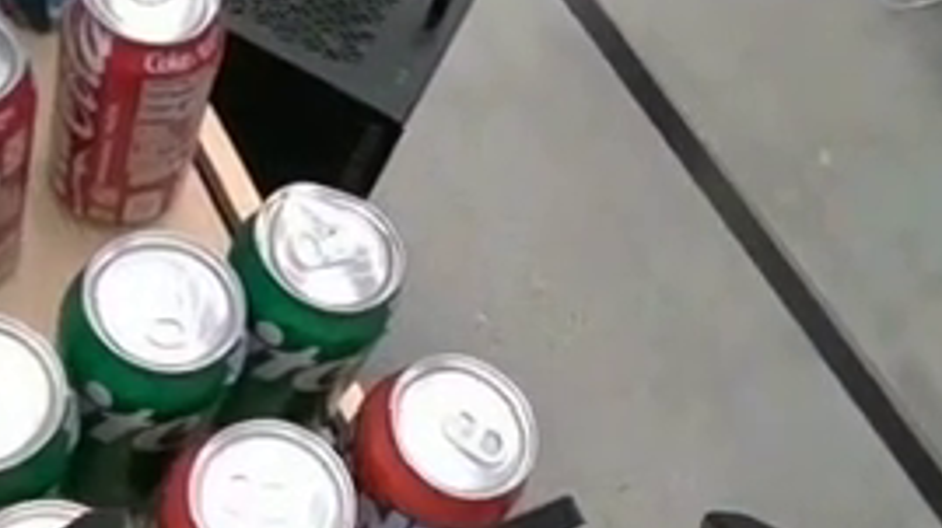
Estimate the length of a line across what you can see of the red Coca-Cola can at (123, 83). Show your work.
Physical size ≈ 6.2 cm
Opposite edges: (62, 79), (213, 89)
Apparent size = √((213 − 62)² + (89 − 79)²) = 151 px
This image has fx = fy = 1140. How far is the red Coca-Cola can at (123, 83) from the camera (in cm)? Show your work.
Distance = focal length × physical size / apparent size = 1140 × 6.2 / 151 = 46.8 cm
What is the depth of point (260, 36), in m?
1.063
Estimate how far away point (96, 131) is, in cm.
47.9
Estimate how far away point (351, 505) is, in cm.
36.5
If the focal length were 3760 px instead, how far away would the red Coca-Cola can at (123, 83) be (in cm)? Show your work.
Distance = focal length × physical size / apparent size = 3760 × 6.2 / 151 = 154.4 cm
